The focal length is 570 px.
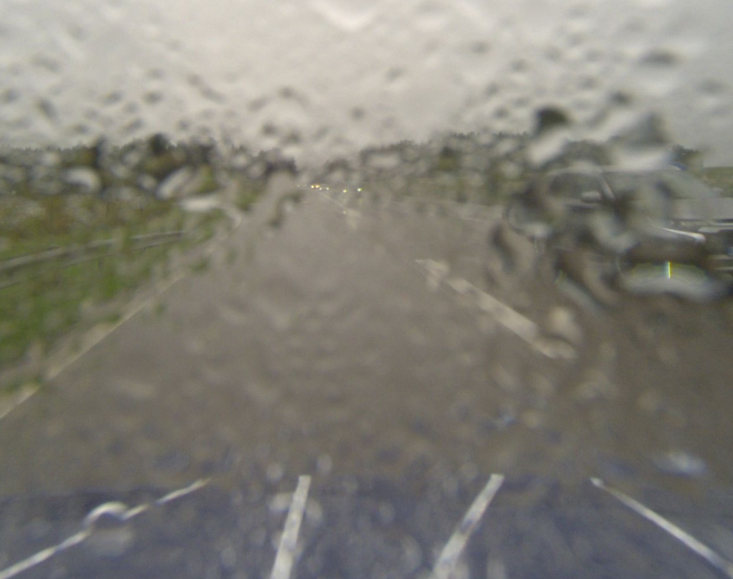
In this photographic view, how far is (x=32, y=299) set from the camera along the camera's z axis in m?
7.62

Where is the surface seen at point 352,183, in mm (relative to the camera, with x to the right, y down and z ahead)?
(-1736, -11161, 59042)

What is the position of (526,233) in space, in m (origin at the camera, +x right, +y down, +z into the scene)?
(2.95, -1.10, 11.07)

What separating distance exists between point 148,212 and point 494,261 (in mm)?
21827

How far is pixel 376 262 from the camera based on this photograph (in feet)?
37.2

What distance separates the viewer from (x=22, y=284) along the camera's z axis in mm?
6455

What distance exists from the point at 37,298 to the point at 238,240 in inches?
368

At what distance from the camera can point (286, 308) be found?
755 centimetres

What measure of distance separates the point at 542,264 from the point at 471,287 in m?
2.37

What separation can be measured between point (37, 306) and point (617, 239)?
29.0 feet

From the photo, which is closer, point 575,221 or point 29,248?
point 575,221

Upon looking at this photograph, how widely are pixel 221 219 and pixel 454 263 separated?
56.0ft

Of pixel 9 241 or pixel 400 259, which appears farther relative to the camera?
pixel 9 241

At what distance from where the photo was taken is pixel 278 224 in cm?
2284

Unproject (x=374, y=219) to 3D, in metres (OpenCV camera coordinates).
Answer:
(0.20, -2.84, 22.98)

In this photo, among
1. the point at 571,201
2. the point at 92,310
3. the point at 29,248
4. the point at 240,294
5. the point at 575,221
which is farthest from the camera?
the point at 29,248

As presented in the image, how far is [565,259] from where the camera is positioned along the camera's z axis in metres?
9.92

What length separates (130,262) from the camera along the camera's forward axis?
1181 cm

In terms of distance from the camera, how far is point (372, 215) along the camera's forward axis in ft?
84.6

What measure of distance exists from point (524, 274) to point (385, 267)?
2.42 metres

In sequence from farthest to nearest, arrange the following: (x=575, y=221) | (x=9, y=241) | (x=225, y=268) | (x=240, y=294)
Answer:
(x=9, y=241)
(x=225, y=268)
(x=575, y=221)
(x=240, y=294)

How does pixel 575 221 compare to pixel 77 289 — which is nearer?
pixel 77 289

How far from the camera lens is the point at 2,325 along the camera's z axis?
6.19 meters
